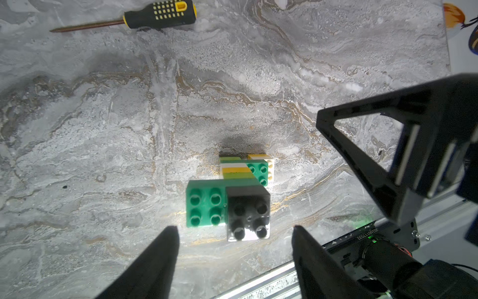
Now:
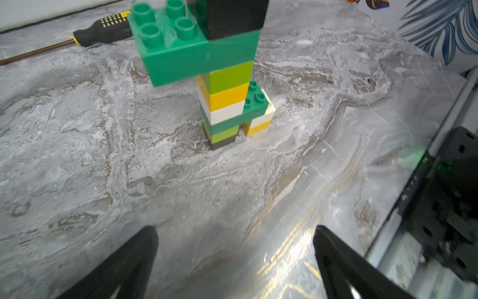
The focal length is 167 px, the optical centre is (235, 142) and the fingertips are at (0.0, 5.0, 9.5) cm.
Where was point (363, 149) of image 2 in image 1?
[331, 207]
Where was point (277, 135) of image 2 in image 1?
[276, 178]
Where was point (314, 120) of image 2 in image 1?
[310, 175]
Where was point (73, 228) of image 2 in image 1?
[133, 198]
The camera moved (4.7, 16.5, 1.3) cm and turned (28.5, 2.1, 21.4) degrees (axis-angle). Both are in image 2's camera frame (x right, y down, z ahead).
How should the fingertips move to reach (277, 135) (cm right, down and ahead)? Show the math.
In image 1: (276, 178)
Lens distortion: small
Corrected for the turn = (276, 178) rotated by (-28.5, -2.1, -21.4) degrees = (309, 258)
Parallax in y = 258 - 135 = 123 px
Pixels from centre = 258 - 142 = 116 px
Depth = (focal length * move down - pixels from centre * move ahead) / parallax = (167 * 16.5 - 116 * 1.3) / 123 = (2755.5 - 150.8) / 123 = 2604.7 / 123 = 21.2 cm
Right of the camera = (x - centre x) * depth / focal length = (277 - 235) * 21.2 / 167 = 5.3 cm
Down from the camera = (y - centre y) * depth / focal length = (135 - 142) * 21.2 / 167 = -0.9 cm
Offset = (right, down, depth) - fingertips = (5.3, -0.9, 21.2) - (0.0, 5.0, 9.5) = (5.3, -5.9, 11.7) cm
Between the fingers? no
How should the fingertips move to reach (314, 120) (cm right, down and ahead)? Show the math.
In image 1: (310, 175)
Lens distortion: small
Corrected for the turn = (310, 175) rotated by (-28.5, -2.1, -21.4) degrees = (343, 237)
Parallax in y = 237 - 120 = 117 px
Pixels from centre = 237 - 142 = 95 px
Depth = (focal length * move down - pixels from centre * move ahead) / parallax = (167 * 16.5 - 95 * 1.3) / 117 = (2755.5 - 123.5) / 117 = 2632 / 117 = 22.5 cm
Right of the camera ~ 10.7 cm
Down from the camera ~ -2.7 cm
Offset = (right, down, depth) - fingertips = (10.7, -2.7, 22.5) - (0.0, 5.0, 9.5) = (10.7, -7.7, 13.0) cm
Between the fingers? no
